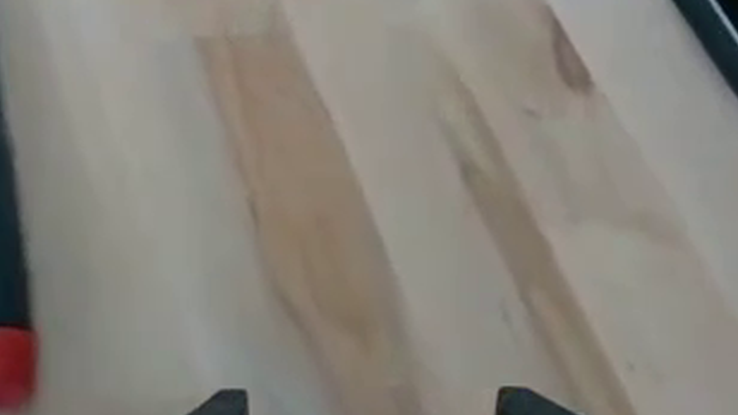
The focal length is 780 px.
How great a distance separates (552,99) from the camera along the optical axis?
0.225 meters

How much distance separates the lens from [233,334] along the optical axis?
0.152m

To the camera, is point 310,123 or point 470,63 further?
point 470,63

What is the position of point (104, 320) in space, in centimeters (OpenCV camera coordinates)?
(-5.1, 2.2, 14.5)

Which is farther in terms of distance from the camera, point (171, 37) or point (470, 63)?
point (470, 63)

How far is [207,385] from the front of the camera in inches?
5.70

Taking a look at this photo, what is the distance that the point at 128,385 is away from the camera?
139mm

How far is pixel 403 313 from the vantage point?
0.169 metres

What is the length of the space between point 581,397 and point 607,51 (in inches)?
4.58

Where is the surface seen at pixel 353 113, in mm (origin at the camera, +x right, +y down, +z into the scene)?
(-4, -23, 196)

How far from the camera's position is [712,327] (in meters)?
0.198

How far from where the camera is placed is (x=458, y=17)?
23.0 centimetres

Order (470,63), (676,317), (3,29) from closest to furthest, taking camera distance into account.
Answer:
(3,29) → (676,317) → (470,63)

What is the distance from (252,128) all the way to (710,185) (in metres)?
0.132

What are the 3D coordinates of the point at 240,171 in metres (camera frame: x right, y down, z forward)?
(-0.029, -0.008, 0.175)

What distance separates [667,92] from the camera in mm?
244

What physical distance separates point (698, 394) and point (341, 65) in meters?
0.118

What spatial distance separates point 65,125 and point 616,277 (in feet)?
0.443

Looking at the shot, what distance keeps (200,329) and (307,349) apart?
2.2 cm

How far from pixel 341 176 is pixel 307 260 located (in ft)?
0.083

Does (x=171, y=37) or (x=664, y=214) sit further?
(x=664, y=214)

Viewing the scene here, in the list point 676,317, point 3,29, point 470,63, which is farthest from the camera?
point 470,63

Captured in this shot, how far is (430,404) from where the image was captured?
0.159m
